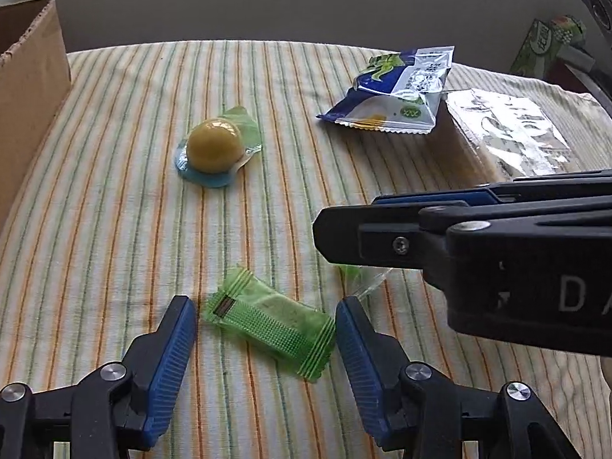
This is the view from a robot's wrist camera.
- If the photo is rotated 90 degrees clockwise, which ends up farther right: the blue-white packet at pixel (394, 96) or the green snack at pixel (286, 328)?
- The blue-white packet
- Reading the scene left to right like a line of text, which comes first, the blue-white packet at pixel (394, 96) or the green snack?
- The green snack
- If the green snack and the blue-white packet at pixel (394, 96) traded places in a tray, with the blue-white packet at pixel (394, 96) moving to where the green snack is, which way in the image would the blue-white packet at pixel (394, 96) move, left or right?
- Left
